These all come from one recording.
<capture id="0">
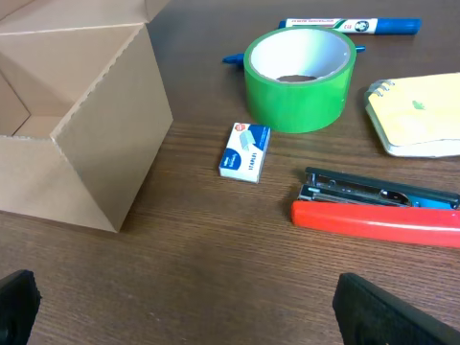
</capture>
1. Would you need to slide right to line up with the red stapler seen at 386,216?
Yep.
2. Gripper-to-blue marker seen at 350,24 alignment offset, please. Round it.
17 centimeters to the right and 8 centimeters up in the gripper's own frame.
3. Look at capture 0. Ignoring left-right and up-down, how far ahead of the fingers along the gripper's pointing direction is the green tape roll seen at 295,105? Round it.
18 centimeters more.
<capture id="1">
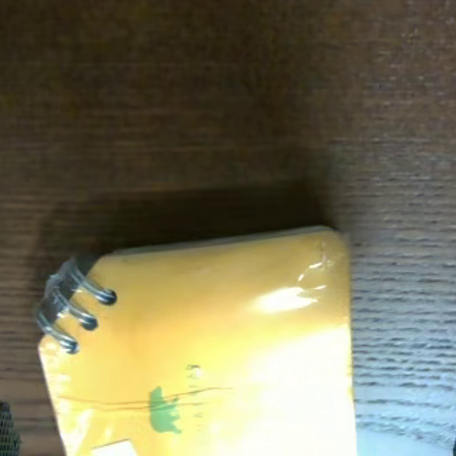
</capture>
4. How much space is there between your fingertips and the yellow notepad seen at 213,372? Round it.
The fingertips are 2 centimeters from the yellow notepad seen at 213,372.
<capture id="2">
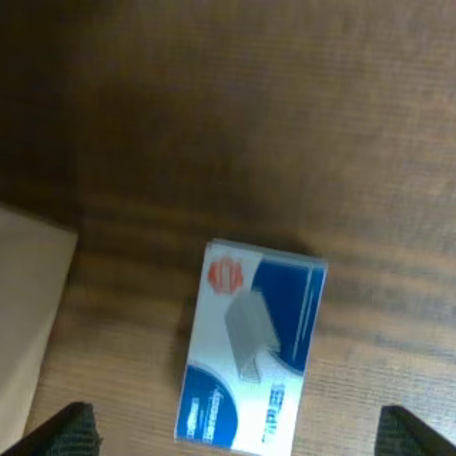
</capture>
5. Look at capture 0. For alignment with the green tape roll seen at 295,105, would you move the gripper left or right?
For the green tape roll seen at 295,105, it's right.
